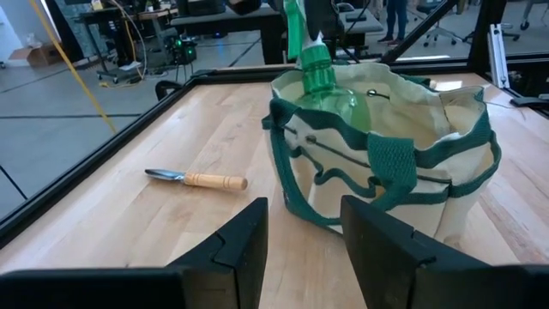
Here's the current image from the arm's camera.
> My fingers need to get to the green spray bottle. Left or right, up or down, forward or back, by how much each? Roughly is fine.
The move is 1 inch to the right, 1 inch up and 7 inches forward.
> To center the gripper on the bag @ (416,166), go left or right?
For the bag, it's right.
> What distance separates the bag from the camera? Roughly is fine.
About 6 inches.
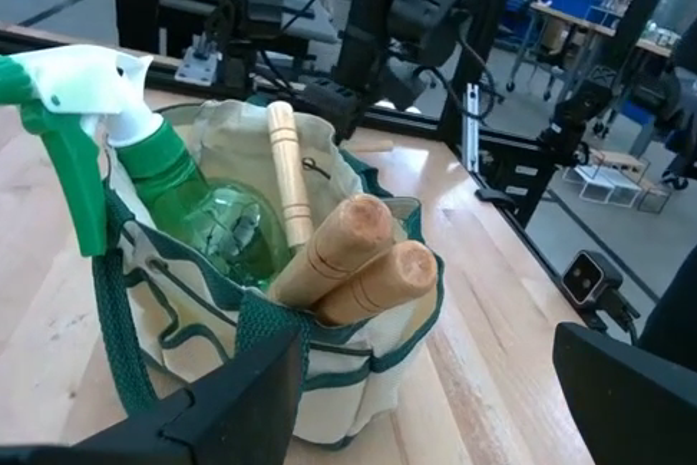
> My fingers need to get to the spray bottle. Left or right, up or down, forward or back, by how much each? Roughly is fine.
The move is 5 inches to the left, 2 inches up and 3 inches forward.
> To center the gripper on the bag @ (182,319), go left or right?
For the bag, it's left.
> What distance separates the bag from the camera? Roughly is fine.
About 8 inches.
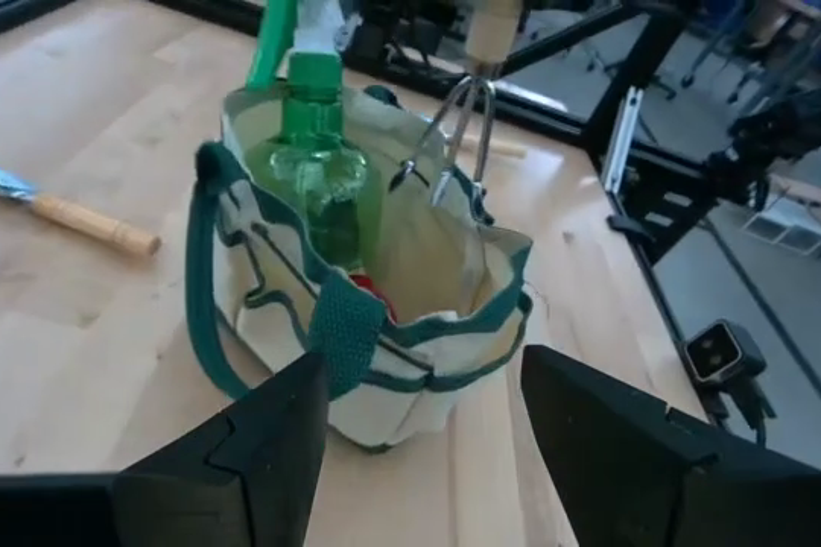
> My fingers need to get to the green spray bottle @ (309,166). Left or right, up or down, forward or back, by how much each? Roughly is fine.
The move is 2 inches to the left, 1 inch up and 7 inches forward.
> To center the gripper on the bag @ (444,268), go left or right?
For the bag, it's right.
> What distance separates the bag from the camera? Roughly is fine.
About 12 inches.
